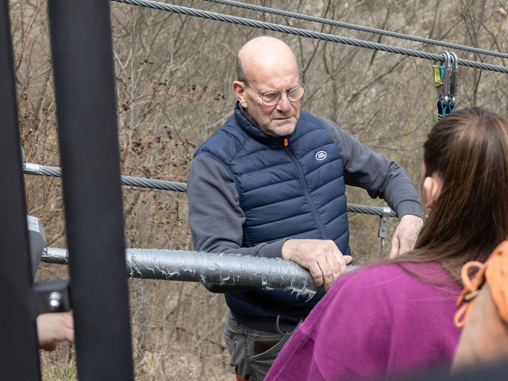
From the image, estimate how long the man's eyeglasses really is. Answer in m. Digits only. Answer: 0.13
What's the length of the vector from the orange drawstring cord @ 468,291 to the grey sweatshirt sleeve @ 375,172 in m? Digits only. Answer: 1.40
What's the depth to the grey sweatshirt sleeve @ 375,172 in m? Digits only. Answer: 3.12
